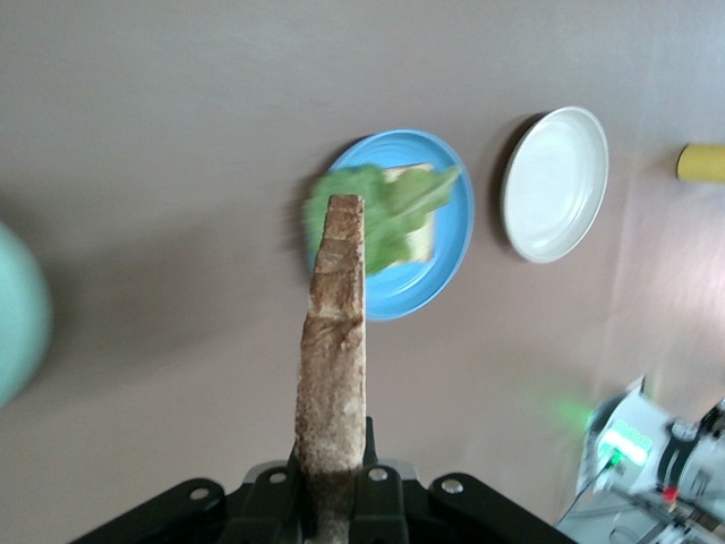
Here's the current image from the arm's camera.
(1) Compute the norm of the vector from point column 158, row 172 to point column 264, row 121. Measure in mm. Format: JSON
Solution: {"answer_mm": 99}
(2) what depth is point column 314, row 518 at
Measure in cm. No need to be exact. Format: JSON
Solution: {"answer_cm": 12}
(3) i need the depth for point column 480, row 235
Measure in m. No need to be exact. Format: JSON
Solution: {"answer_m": 0.56}
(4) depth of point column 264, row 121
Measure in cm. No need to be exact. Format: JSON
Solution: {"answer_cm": 38}
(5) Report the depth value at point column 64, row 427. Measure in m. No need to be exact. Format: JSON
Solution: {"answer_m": 0.37}
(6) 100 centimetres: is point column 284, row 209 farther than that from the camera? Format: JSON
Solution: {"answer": false}
